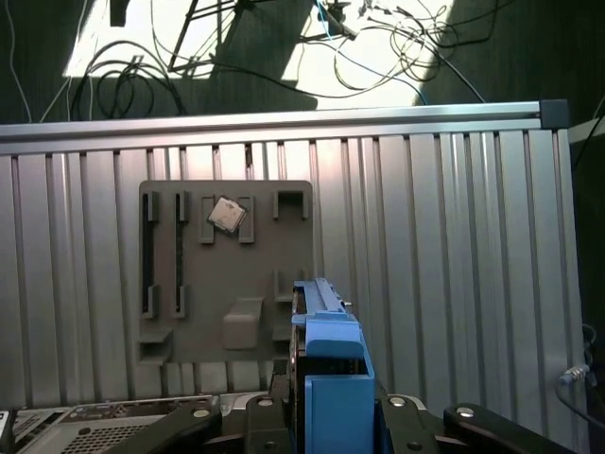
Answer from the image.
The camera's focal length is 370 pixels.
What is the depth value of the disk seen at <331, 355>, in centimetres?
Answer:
~12 cm
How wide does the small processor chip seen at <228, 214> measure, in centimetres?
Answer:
~4 cm
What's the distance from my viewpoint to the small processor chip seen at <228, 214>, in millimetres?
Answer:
~439 mm
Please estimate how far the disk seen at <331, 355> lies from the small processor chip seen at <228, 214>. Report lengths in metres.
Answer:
~0.34 m
